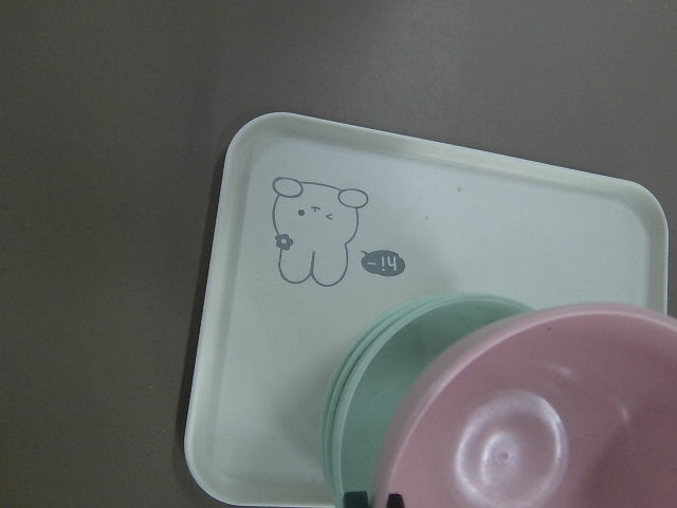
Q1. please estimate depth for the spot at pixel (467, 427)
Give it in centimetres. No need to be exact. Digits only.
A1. 22

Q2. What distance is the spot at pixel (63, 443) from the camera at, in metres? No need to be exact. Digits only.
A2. 0.26

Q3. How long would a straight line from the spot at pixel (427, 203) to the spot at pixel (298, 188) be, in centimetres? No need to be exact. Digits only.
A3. 8

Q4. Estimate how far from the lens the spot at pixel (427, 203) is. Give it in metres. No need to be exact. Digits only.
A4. 0.32

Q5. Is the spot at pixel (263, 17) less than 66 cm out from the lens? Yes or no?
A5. Yes

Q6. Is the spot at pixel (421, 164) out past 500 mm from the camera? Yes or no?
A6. No

